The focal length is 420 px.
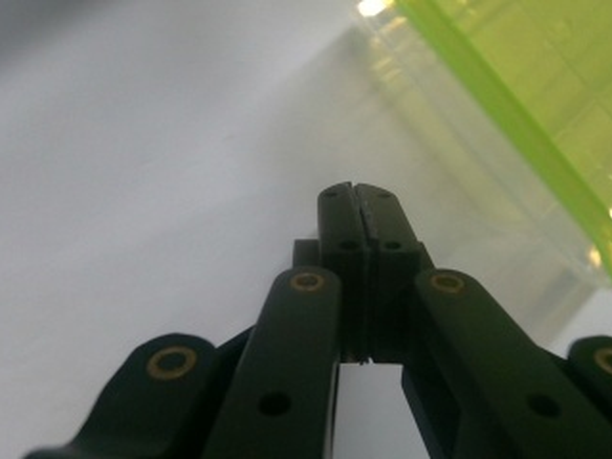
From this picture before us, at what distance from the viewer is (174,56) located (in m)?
0.120

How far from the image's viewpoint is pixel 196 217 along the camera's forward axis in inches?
4.59

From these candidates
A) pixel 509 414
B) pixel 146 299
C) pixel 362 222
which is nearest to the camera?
pixel 509 414

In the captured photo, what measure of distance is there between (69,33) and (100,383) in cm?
9.5

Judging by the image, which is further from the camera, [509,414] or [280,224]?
[280,224]

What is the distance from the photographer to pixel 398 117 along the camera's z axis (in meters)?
0.128

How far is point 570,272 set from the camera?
0.130 meters

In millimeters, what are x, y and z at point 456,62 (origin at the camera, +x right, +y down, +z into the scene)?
(49, -55, 133)

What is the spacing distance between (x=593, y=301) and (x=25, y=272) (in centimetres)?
16.8

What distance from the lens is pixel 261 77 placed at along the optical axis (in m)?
0.123

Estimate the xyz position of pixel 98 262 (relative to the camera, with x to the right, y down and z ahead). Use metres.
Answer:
(-0.055, 0.009, 0.112)

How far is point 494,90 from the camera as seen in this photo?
0.438 ft

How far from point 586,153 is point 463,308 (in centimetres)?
10.5

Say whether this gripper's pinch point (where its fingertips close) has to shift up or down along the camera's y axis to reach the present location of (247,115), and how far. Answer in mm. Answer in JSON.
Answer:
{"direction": "up", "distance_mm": 28}

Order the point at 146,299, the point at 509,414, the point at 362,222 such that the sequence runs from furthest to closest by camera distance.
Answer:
the point at 146,299
the point at 362,222
the point at 509,414

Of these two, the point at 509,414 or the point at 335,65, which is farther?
the point at 335,65

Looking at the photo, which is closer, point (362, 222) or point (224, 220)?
point (362, 222)

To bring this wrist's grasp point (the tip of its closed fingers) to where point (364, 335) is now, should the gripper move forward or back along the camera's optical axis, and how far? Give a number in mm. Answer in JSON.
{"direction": "back", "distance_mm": 24}

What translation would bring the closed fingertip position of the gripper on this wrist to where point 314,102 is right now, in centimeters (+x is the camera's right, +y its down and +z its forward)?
(-0.7, -3.4, 1.7)

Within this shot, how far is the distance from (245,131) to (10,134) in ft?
0.201

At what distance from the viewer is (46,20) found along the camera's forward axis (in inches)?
4.58

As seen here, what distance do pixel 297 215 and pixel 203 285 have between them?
1.28 inches

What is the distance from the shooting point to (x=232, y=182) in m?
0.119

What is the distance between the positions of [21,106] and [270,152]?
2.63 inches

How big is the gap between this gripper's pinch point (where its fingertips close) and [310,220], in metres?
0.016

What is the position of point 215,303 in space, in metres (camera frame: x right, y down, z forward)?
(-0.025, 0.020, 0.115)

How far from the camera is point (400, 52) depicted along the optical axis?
13.0cm
